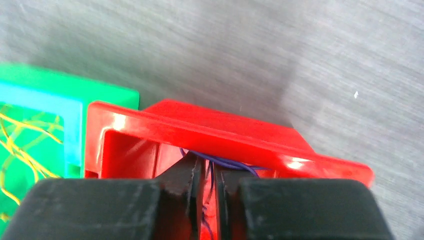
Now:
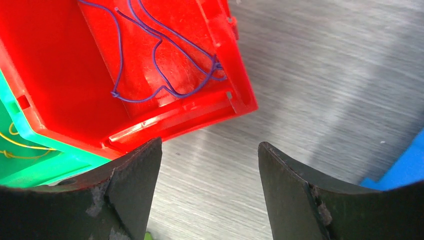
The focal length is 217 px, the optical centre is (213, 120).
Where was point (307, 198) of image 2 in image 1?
on the gripper
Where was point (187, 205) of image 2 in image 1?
out of view
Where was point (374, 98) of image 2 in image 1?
out of view
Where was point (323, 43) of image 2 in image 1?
out of view
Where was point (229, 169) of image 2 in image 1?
out of view
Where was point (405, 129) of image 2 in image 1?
out of view
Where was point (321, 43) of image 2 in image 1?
out of view
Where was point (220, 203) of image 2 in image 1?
out of view
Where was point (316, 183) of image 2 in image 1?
on the gripper
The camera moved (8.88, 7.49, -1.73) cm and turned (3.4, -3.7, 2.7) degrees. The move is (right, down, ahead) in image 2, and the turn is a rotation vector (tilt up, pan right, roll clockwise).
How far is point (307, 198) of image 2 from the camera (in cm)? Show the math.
In image 1: it moves with the camera, so can't triangulate
Depth ≈ 7.3 cm
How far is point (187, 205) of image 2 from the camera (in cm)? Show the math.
In image 1: out of view, so can't triangulate
Depth ≈ 20.6 cm
